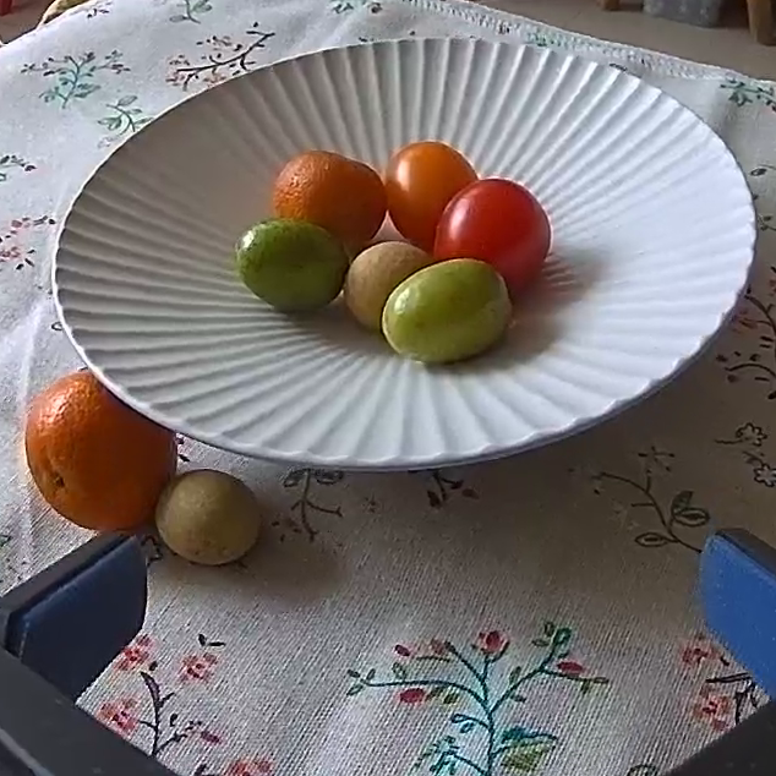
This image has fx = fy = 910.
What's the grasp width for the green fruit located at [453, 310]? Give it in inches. 1.4 in.
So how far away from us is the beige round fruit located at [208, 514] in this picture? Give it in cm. 21.4 cm.
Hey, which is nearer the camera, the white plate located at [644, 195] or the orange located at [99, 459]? The orange.
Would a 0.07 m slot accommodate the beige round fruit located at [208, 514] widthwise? Yes.
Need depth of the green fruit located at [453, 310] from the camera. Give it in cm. 24.1 cm.
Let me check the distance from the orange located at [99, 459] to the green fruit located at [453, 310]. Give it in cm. 9.9 cm.
